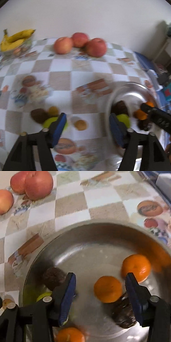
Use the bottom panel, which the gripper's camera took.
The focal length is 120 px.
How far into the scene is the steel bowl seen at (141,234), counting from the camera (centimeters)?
Maybe 17.2 cm.
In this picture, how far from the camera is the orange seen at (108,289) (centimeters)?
The orange seen at (108,289) sits about 14.3 cm away.
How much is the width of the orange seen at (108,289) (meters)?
Something like 0.036 m.
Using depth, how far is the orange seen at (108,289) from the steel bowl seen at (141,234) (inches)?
I get 3.5 in.
